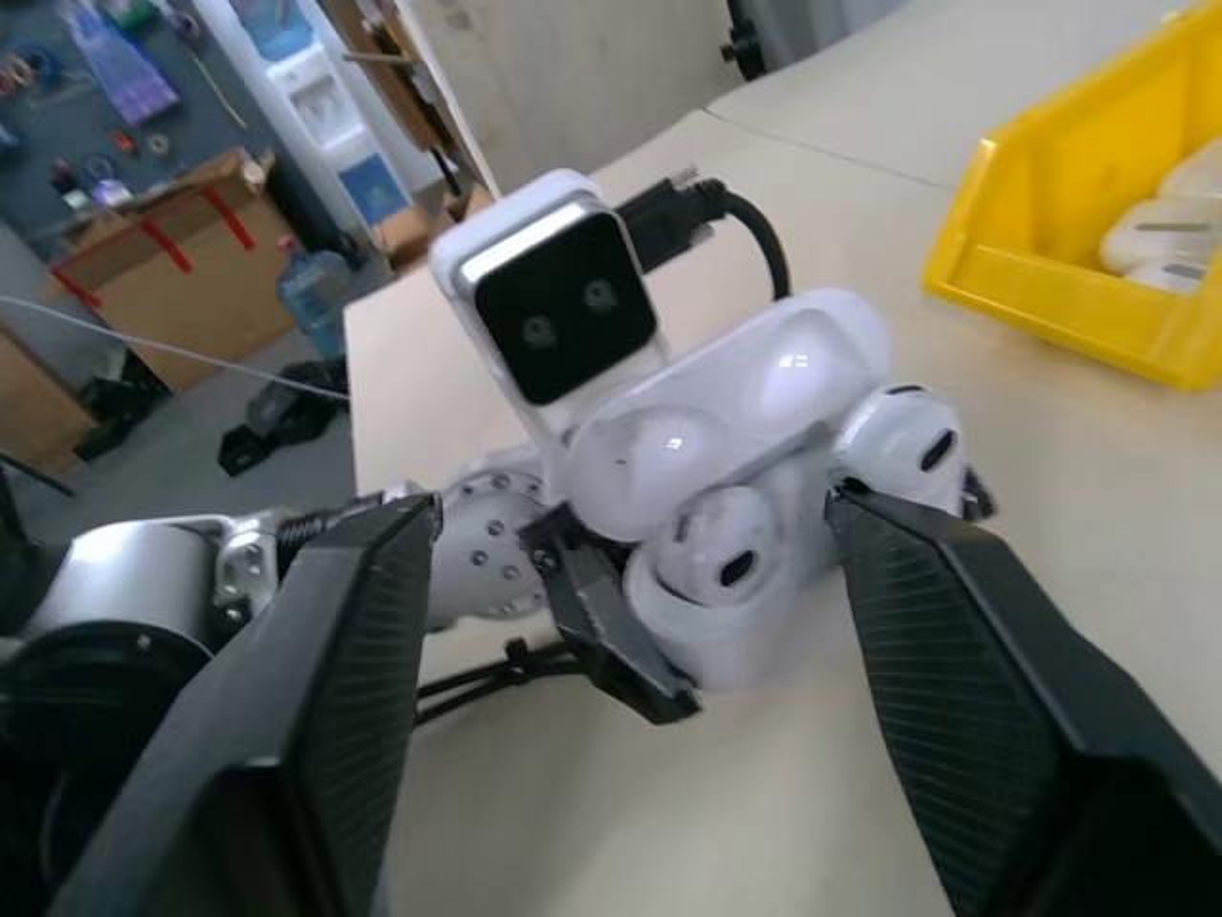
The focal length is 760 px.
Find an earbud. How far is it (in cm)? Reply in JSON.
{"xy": [718, 549], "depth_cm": 12.5}
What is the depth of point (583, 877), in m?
0.23
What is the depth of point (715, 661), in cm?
13.2
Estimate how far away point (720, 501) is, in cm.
12.5
